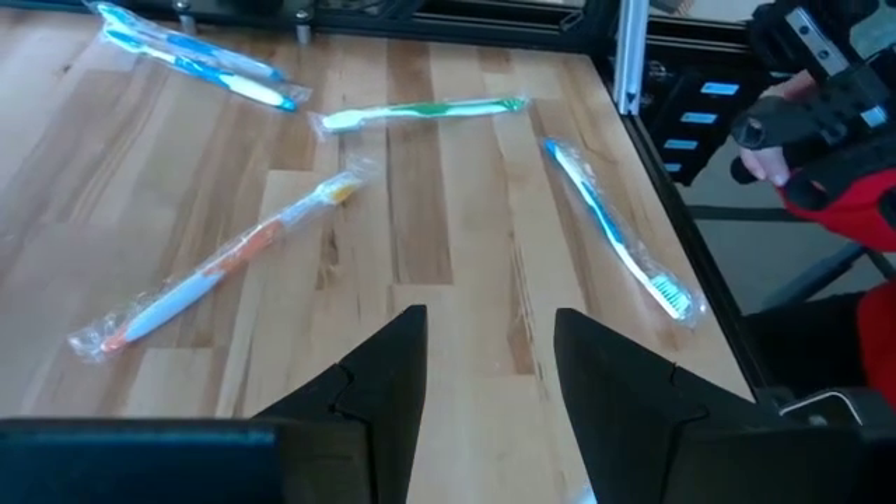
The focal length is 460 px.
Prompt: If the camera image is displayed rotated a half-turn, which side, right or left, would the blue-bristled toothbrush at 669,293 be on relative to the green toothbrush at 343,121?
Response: left

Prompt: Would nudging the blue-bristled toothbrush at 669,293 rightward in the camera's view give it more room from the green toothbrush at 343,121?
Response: yes

